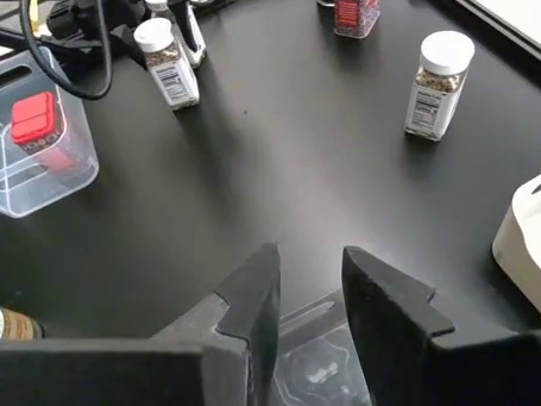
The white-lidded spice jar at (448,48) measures 4 cm across.
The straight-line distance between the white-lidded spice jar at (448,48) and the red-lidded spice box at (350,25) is 21 cm.
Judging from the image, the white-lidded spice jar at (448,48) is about 11 cm long.
